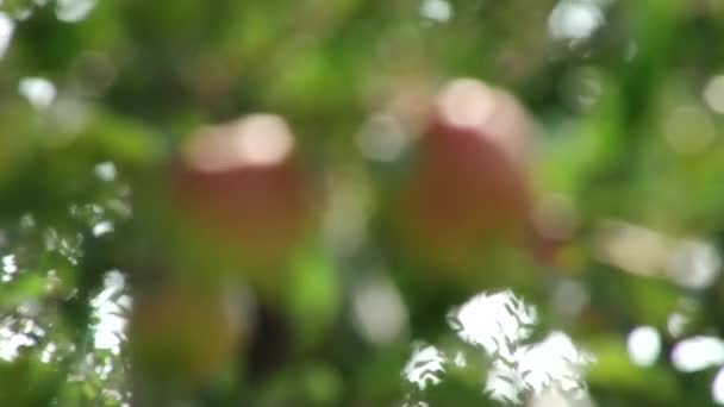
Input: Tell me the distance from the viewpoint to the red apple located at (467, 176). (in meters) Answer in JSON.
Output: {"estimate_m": 0.888}
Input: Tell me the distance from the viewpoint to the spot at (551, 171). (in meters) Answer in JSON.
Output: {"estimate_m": 0.934}
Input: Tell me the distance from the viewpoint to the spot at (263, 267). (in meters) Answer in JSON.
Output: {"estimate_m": 0.890}
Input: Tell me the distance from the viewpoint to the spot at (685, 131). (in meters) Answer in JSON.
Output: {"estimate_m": 1.017}
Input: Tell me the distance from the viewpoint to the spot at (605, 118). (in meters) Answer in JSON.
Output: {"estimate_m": 0.988}
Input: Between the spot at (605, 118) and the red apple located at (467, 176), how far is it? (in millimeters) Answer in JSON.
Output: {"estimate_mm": 123}
